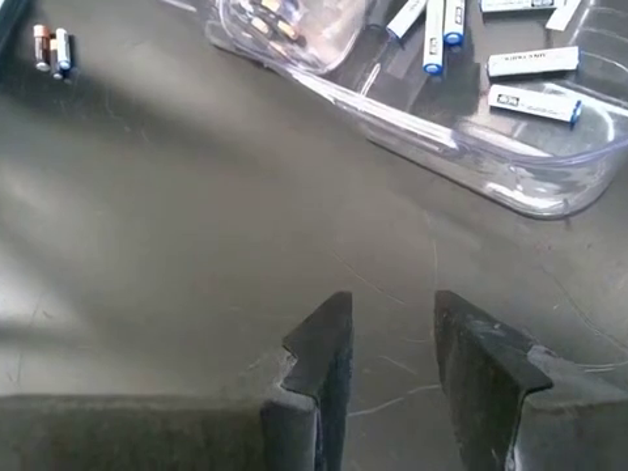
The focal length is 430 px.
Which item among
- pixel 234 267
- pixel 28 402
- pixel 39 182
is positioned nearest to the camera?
pixel 28 402

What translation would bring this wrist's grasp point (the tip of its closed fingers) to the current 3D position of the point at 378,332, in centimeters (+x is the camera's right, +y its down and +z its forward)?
(1.6, 3.4, 12.2)

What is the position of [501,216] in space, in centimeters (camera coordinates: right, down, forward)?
(9.5, -1.0, 20.8)

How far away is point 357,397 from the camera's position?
22.8 cm

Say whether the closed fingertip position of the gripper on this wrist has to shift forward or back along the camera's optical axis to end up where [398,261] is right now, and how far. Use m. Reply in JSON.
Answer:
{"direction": "forward", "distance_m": 0.124}

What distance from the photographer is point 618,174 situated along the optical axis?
185mm

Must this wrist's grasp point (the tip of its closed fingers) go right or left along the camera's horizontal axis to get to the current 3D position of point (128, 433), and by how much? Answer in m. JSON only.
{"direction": "left", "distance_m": 0.036}

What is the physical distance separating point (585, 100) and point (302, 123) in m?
0.165

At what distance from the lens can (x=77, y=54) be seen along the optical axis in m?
0.444

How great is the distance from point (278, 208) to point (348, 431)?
140 mm

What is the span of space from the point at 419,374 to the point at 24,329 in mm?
357

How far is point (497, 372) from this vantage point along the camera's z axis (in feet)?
0.217

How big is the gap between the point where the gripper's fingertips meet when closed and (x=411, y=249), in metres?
0.127

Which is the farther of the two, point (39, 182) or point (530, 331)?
point (39, 182)

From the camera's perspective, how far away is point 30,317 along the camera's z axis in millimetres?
392

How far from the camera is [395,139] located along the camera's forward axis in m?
0.247

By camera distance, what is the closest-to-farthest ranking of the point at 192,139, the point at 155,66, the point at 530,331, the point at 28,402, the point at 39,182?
the point at 28,402 → the point at 530,331 → the point at 192,139 → the point at 155,66 → the point at 39,182

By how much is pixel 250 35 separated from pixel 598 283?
0.282 meters

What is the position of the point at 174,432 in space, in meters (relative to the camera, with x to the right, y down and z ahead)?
(-0.012, 0.017, 0.037)

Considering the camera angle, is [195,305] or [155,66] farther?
[155,66]

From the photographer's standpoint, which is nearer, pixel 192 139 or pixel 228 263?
pixel 228 263

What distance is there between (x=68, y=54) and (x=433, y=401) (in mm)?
465

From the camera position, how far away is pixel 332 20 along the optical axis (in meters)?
0.285

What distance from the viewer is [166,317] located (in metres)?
0.311

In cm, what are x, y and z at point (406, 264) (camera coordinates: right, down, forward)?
(5.1, 1.6, 22.9)

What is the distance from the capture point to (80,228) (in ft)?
1.257

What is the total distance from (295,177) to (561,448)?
0.241 m
